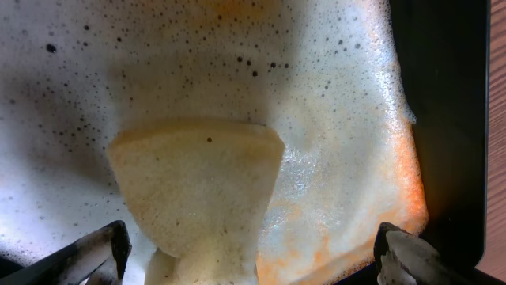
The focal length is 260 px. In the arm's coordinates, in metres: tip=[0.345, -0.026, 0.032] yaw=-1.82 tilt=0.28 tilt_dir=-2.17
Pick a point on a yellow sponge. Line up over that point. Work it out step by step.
Yellow sponge: pixel (198, 190)
Spot straight below the gripper: (249, 233)
Gap right in the image: about -0.017 m
Gap up in the image: about 0.022 m
Image right, in the arm's axes = (cos(yaw), sin(yaw)) = (cos(-1.82), sin(-1.82)) = (-0.247, -0.969)
Image up, in the arm's axes = (-sin(yaw), cos(yaw)) = (0.969, -0.247)
Move = gap right * image right + gap up * image up = -0.017 * (-0.247, -0.969) + 0.022 * (0.969, -0.247) = (0.026, 0.011) m
Goal = tip + move = (0.345, -0.026) + (0.026, 0.011) = (0.371, -0.015) m
Length of the move = sqrt(0.026^2 + 0.011^2) = 0.028 m
Lined up before moving (within 0.02 m)? 0.028 >= 0.02, so no
